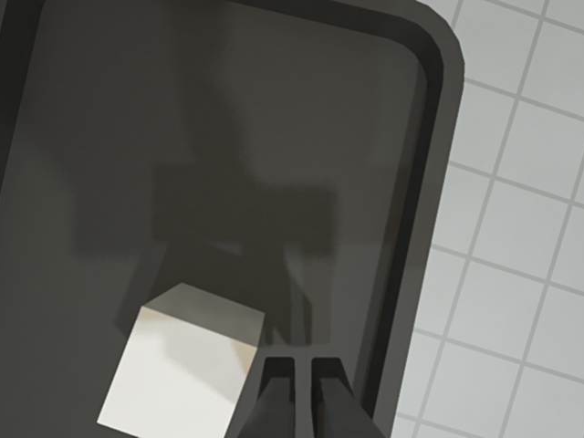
What's the length of the vector from the block at (183, 366) to the spot at pixel (19, 5)? Report lengths in inches. Round it.
5 inches
How much distance lies between the spot at pixel (92, 273) and the tray at (178, 187), point to point? Report lengths in inches. Round it.
2 inches
If you measured straight from the spot at pixel (154, 45) to the spot at pixel (411, 374) with a ruler, what would you get? Report lengths in inches. Round it.
7 inches
Calculate the distance from the spot at pixel (331, 63) to the spot at pixel (430, 378). Report lengths in inches. Round it.
5 inches
Depth check: which is nearer the camera, the spot at pixel (92, 273) or the block at (183, 366)?
the block at (183, 366)
